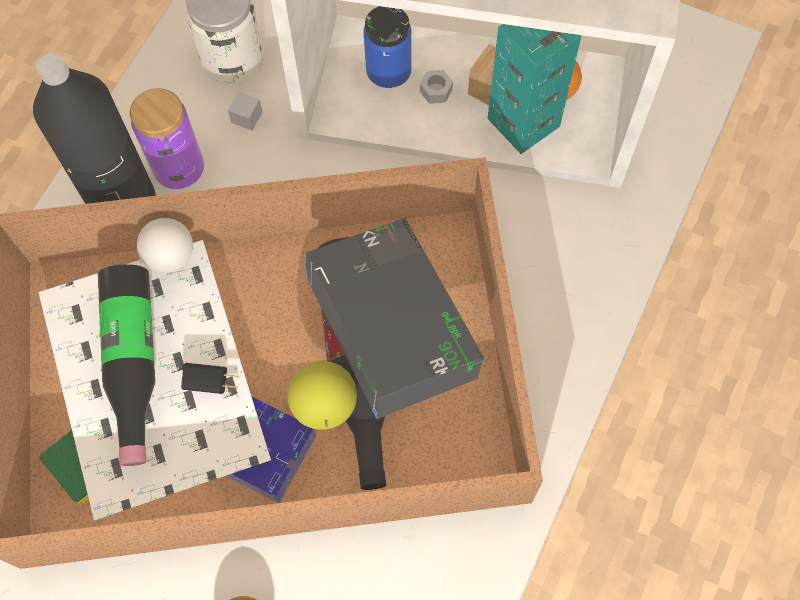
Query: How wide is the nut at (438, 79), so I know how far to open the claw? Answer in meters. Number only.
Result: 0.04
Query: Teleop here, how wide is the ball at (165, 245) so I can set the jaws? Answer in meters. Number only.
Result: 0.06
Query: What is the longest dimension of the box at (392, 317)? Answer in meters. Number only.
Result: 0.21
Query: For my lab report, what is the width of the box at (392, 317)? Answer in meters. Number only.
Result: 0.13
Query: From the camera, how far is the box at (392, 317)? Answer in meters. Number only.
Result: 1.24
